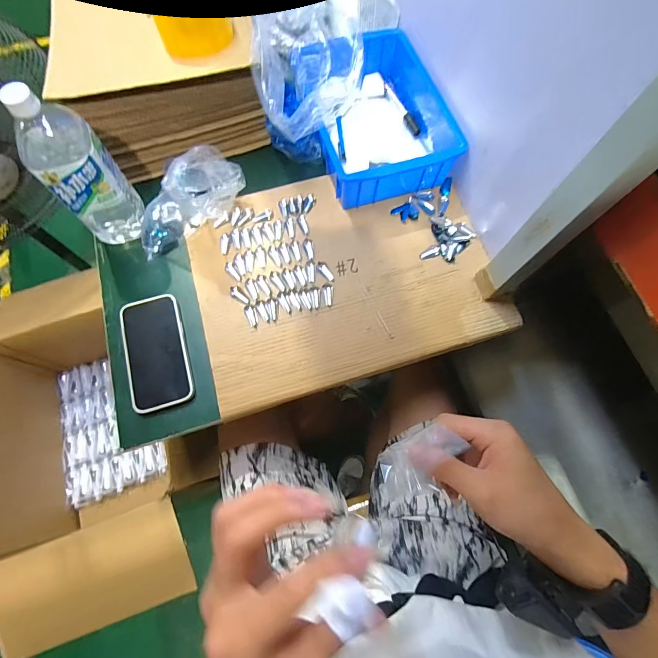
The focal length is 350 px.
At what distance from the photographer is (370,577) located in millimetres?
433

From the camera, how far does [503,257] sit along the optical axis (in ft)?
1.531

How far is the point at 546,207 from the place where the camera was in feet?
1.257

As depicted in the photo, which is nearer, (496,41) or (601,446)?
(496,41)

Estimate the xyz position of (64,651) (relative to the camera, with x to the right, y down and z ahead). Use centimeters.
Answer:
(-75.4, 92.2, 100.4)

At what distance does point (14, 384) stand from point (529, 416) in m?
1.152

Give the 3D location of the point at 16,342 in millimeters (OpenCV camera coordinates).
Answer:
(-611, 26, 687)

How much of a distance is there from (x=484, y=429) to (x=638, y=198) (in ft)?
0.968

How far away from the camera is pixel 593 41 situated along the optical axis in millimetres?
335

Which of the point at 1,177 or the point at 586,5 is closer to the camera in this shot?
the point at 586,5

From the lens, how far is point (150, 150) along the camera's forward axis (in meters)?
0.570

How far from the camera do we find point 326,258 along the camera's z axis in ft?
1.840

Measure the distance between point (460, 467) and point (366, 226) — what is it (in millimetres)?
424

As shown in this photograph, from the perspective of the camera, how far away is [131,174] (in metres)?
0.588

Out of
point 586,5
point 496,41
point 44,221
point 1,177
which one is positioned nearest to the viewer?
point 586,5

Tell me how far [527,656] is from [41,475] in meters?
0.883

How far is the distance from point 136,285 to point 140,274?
1.9 centimetres

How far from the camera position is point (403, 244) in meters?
0.575

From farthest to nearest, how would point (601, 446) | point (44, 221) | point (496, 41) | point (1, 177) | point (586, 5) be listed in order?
point (44, 221)
point (601, 446)
point (1, 177)
point (496, 41)
point (586, 5)

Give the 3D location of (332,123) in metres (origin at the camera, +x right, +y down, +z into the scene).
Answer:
(0.006, -0.371, 0.636)

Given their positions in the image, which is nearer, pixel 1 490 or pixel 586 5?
pixel 586 5

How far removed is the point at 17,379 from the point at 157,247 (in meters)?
0.471

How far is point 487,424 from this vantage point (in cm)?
27.1
